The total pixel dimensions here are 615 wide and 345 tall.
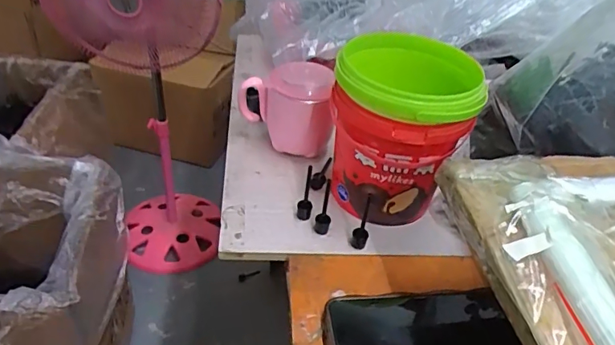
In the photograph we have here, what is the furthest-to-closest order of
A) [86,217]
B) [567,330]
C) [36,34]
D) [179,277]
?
[36,34]
[179,277]
[86,217]
[567,330]

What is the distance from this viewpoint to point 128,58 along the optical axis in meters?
1.011

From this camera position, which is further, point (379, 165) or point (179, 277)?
point (179, 277)

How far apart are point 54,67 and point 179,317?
69.8cm

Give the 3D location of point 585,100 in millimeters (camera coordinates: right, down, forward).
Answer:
(222, -57, 392)

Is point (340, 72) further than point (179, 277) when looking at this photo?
No

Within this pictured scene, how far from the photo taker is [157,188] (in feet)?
5.089

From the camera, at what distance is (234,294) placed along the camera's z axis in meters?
1.288

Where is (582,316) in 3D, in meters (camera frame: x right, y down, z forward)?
(0.139, 0.073, 0.248)

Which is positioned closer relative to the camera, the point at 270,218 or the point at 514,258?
the point at 514,258

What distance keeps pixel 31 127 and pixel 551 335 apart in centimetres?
105.8

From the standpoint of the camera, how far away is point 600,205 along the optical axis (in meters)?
0.313

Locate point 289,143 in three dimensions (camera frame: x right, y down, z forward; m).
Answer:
(-0.021, -0.033, 0.559)

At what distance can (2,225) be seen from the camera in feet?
2.903

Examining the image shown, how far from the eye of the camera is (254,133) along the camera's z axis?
0.595 metres

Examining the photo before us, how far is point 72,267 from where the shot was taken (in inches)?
28.78

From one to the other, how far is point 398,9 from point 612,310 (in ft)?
1.271

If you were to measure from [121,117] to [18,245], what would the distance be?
0.463m

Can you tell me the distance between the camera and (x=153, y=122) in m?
1.182

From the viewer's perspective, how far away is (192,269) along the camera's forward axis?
1312 mm

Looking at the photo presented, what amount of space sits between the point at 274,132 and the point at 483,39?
254 mm

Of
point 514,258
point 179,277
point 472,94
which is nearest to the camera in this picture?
point 514,258

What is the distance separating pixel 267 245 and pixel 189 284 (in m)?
0.908
